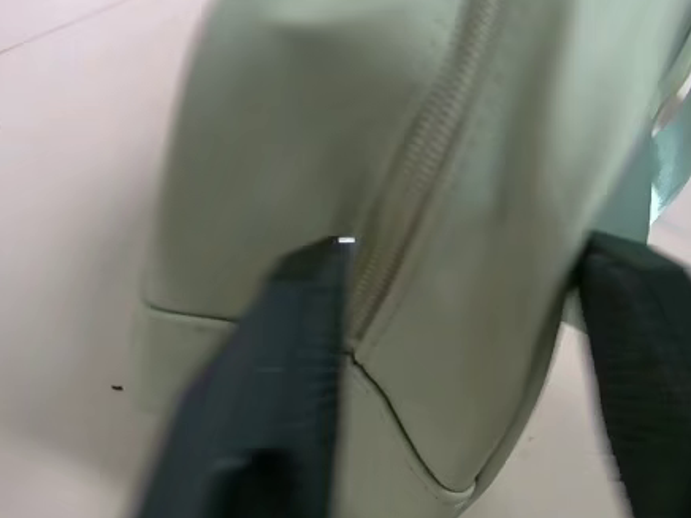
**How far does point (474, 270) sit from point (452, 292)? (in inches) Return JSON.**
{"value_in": 0.2}

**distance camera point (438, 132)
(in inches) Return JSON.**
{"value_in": 3.8}

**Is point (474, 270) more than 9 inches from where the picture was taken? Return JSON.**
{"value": false}

